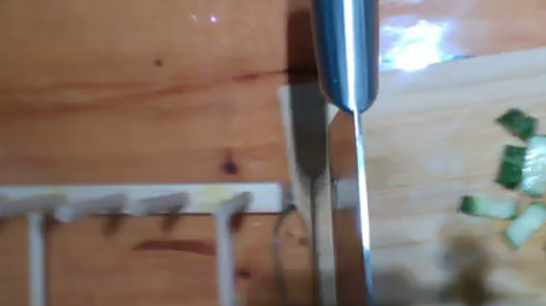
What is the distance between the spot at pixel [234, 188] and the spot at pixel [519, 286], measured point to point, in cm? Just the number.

18.8

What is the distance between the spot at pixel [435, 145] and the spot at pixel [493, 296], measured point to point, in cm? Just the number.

10.0

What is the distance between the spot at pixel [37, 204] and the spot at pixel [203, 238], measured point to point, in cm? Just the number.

11.8

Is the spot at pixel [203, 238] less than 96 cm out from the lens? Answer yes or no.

Yes.

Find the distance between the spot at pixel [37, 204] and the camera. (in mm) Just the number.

444

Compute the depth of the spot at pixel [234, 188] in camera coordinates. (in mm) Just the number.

426

